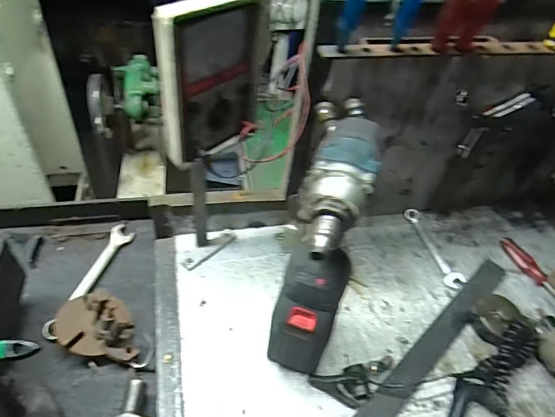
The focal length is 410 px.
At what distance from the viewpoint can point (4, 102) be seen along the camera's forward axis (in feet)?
2.209

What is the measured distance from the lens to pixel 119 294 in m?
0.679

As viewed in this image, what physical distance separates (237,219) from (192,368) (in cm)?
26.6

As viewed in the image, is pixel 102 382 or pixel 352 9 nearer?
pixel 352 9

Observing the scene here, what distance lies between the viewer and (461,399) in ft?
1.825

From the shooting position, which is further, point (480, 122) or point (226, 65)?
point (480, 122)

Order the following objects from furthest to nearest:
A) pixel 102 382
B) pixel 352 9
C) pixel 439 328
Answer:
pixel 439 328 > pixel 102 382 > pixel 352 9

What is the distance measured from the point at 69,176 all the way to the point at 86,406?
2.642 feet

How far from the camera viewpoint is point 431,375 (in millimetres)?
592

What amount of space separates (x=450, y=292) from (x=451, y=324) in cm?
6.2

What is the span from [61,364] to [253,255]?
1.084 feet

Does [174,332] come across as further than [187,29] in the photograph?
Yes

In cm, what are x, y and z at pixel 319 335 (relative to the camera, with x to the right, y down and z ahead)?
(4.9, 15.0, 48.8)

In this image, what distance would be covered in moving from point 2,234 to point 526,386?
86.3cm

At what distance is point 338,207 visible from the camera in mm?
341

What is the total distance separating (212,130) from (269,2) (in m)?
1.268

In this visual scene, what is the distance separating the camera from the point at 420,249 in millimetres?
752

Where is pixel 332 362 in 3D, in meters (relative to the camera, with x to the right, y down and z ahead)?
(0.078, 0.218, 0.583)

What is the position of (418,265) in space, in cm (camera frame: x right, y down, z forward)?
(24.6, 9.9, 72.6)

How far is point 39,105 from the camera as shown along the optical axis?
0.974 metres

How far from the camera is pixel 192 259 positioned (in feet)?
2.211

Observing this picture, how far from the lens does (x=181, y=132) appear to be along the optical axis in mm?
444

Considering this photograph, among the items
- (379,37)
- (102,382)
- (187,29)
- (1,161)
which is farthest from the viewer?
(1,161)
